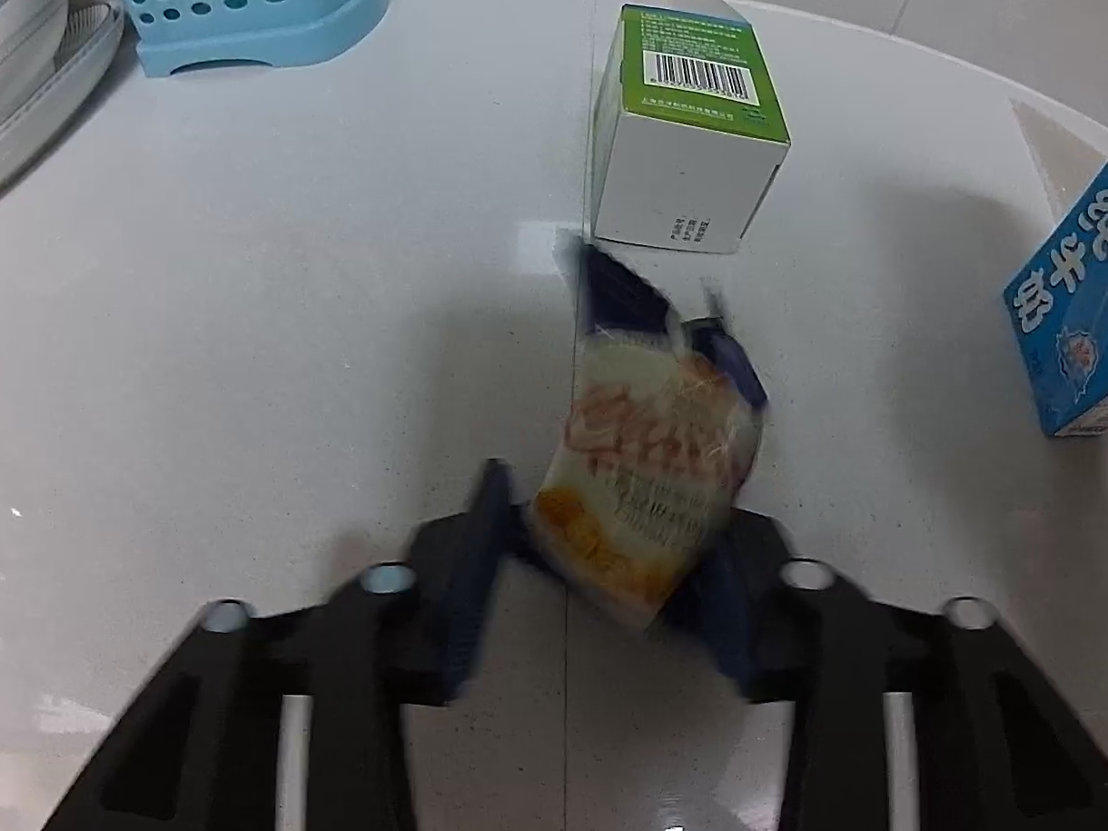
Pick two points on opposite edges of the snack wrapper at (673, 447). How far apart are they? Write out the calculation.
Actual span: about 3.3 cm
Opposite edges: (565, 427), (752, 462)
Span in the image = sqrt((752 - 565)^2 + (462 - 427)^2) = 190 px
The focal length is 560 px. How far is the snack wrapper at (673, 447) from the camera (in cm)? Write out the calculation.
Distance from the camera = focal length * actual span / span in the image = 560 * 3.3 / 190 = 9.7 cm
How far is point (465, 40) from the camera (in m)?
0.23
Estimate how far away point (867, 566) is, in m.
0.13
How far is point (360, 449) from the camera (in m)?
0.13
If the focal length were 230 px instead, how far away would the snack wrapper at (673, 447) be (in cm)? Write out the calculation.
Distance from the camera = focal length * actual span / span in the image = 230 * 3.3 / 190 = 4.0 cm
